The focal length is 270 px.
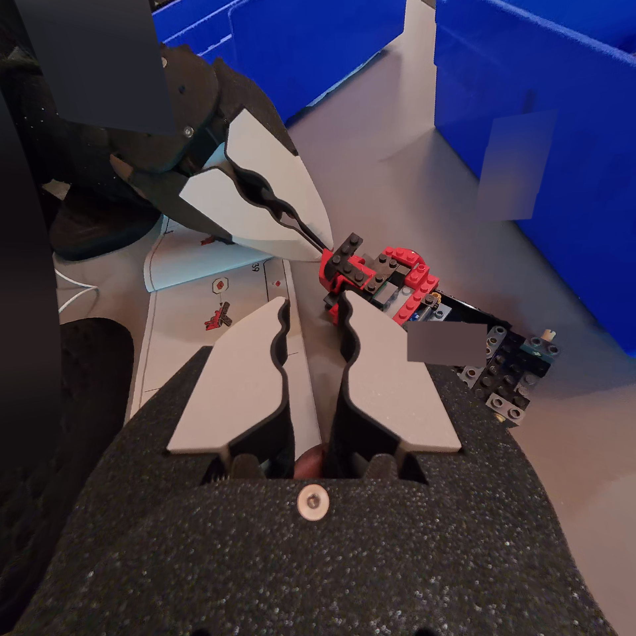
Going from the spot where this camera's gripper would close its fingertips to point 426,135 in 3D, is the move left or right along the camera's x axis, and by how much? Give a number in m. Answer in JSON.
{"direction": "right", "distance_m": 0.112}

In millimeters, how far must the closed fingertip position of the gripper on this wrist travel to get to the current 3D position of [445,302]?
88

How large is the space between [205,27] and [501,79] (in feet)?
1.386

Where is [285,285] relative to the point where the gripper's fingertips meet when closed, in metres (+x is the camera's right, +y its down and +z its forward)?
(-0.025, -0.016, 0.068)

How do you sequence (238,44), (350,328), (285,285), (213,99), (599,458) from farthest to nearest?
(238,44) → (285,285) → (213,99) → (599,458) → (350,328)

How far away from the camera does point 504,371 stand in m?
0.145

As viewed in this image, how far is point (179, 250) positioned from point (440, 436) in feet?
0.866

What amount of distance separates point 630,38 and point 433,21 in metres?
0.273

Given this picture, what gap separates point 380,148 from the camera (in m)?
0.278

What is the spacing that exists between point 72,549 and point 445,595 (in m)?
0.063

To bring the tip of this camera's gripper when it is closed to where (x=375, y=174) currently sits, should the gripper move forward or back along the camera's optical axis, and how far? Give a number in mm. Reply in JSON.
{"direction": "forward", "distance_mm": 116}

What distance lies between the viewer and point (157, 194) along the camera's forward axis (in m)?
0.157

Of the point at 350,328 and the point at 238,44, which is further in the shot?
the point at 238,44

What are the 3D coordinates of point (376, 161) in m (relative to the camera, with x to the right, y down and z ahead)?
(0.059, -0.157, 0.268)

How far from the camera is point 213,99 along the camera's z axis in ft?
0.490

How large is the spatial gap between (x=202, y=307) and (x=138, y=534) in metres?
0.189

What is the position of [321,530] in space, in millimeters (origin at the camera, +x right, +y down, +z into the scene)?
(1, 37, 46)

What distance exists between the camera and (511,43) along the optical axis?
0.146 metres

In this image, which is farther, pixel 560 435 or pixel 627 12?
pixel 627 12

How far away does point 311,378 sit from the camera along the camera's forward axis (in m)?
0.173

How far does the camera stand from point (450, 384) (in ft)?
0.257

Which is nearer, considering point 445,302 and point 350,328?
point 350,328

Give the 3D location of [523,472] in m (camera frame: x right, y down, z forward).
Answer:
(0.045, 0.034, 0.058)

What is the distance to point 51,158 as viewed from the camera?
24.0 cm

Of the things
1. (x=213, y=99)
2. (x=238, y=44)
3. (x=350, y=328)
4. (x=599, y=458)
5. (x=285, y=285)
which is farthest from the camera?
(x=238, y=44)

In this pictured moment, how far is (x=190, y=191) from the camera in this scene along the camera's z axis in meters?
0.156

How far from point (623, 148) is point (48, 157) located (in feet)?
1.299
